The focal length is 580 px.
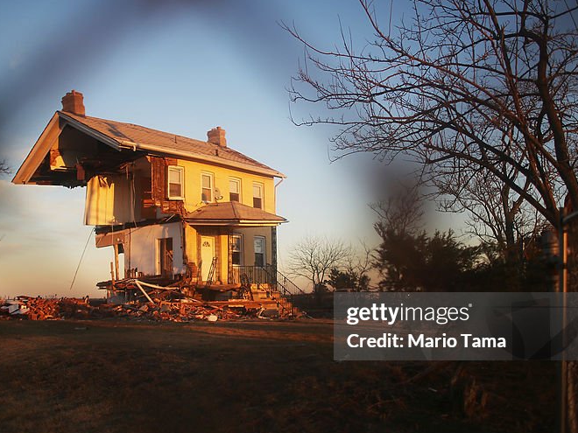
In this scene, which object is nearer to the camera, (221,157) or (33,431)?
(33,431)

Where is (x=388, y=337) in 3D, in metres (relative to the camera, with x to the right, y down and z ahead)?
(1.37, 1.68, 8.20)

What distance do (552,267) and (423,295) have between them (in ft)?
7.59

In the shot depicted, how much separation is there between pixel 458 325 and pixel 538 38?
3.71 metres

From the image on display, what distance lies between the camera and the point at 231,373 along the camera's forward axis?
717 cm

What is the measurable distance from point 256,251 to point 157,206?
526cm

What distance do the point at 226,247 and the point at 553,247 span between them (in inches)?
762

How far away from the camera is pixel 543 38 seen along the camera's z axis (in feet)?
24.0

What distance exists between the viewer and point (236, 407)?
19.9ft

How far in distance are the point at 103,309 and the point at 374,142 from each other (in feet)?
45.0

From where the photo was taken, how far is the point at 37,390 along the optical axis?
6832mm

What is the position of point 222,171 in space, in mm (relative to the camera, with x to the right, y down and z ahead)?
(-2681, -1837, 23355)

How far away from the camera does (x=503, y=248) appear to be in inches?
244

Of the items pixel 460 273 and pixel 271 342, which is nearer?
pixel 460 273

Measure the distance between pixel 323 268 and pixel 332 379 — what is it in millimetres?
14373

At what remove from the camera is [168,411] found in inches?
240

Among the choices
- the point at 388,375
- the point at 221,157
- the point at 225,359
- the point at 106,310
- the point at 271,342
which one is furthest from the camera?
the point at 221,157

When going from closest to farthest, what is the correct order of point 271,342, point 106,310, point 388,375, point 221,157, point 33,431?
1. point 33,431
2. point 388,375
3. point 271,342
4. point 106,310
5. point 221,157

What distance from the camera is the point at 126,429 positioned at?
5567mm

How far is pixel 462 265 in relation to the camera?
5.69 meters

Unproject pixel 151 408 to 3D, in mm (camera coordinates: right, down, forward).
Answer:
(-1492, 2083, 6162)

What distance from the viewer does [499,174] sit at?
7109 mm

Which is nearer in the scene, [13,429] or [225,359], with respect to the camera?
[13,429]
